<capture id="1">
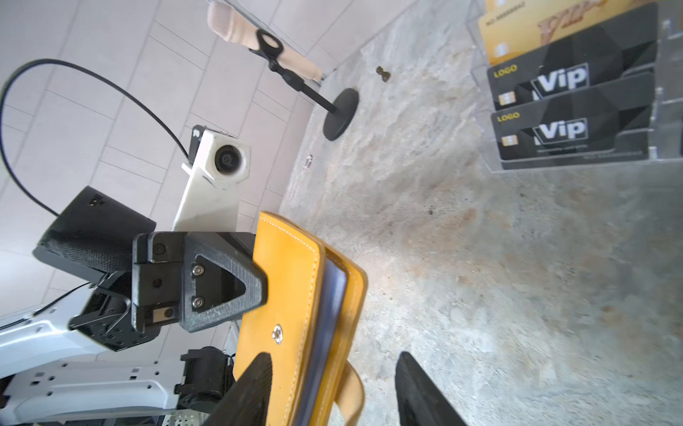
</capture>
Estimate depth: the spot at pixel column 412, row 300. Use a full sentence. Measured from the camera, the spot at pixel column 412, row 300 is 0.274 m away.
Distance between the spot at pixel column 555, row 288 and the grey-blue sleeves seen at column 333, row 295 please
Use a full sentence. A straight line from the spot at pixel column 555, row 288 to the grey-blue sleeves seen at column 333, row 295 would be 0.182 m long.
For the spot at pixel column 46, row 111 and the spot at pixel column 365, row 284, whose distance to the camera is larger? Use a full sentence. Of the spot at pixel column 46, row 111 and the spot at pixel column 365, row 284, the more distant from the viewpoint is the spot at pixel column 46, row 111.
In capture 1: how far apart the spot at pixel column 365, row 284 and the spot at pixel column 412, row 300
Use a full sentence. A straight line from the spot at pixel column 365, row 284 to the spot at pixel column 412, row 300 would be 0.195 m long.
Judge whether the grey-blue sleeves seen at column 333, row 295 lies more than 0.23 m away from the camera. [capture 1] nope
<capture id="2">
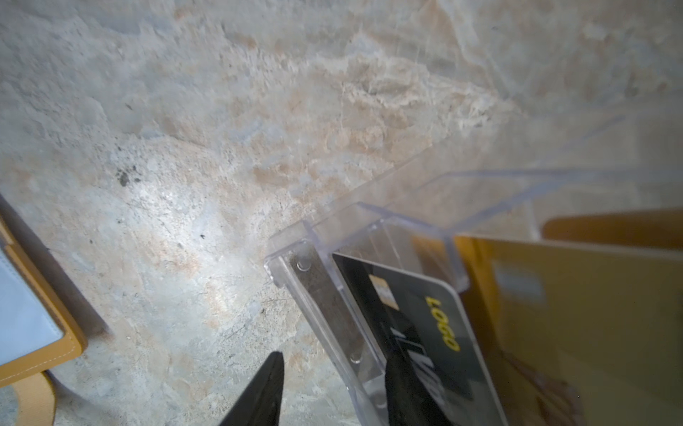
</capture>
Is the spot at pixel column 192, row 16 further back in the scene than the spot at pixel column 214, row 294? nope
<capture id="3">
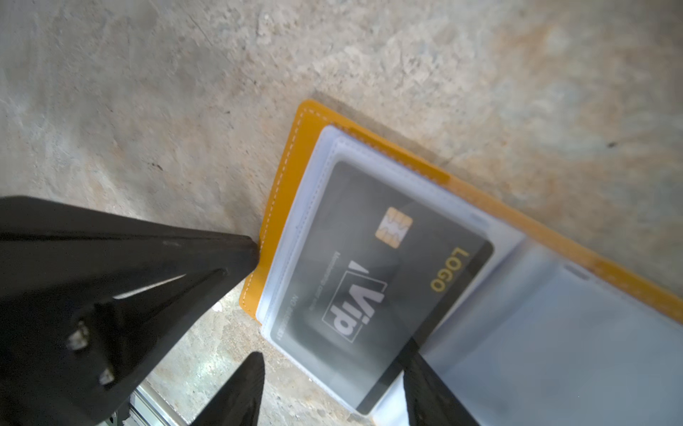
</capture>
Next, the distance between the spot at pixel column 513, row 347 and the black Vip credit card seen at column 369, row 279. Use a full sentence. Going straight from the spot at pixel column 513, row 347 to the black Vip credit card seen at column 369, row 279 covers 0.049 m.
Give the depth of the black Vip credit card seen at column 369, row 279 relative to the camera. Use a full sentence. The black Vip credit card seen at column 369, row 279 has a depth from the camera of 0.088 m.
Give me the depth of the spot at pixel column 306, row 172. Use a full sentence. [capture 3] The distance between the lens and the spot at pixel column 306, row 172 is 0.094 m.
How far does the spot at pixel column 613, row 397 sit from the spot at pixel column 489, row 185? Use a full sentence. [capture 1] Measured in 3D, the distance from the spot at pixel column 489, row 185 to the spot at pixel column 613, row 397 is 0.166 m.
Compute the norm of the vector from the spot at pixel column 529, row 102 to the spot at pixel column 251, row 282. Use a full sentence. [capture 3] The vector from the spot at pixel column 529, row 102 to the spot at pixel column 251, row 282 has a length of 0.132 m.
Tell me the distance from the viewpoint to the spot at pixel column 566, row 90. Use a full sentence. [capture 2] The camera sees the spot at pixel column 566, row 90 at a depth of 0.114 m.
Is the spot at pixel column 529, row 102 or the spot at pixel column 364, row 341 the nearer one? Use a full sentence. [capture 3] Of the spot at pixel column 529, row 102 and the spot at pixel column 364, row 341, the shallower in depth is the spot at pixel column 529, row 102.
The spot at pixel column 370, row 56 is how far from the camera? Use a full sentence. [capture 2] Seen from the camera, the spot at pixel column 370, row 56 lies at a depth of 0.107 m.
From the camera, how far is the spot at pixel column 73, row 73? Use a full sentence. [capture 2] The distance from the camera to the spot at pixel column 73, row 73 comes out to 0.103 m.
